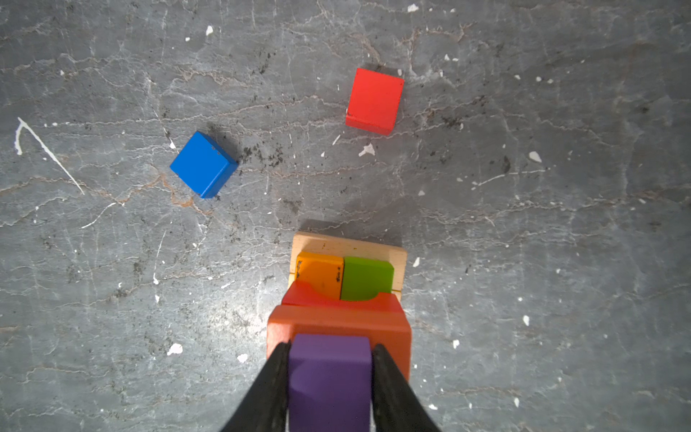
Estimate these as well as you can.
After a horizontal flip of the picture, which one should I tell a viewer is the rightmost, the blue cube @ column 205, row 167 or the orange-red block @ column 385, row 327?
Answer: the blue cube
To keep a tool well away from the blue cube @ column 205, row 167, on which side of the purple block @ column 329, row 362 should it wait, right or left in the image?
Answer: right
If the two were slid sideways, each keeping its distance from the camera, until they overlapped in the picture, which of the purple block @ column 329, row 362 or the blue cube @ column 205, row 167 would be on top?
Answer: the purple block
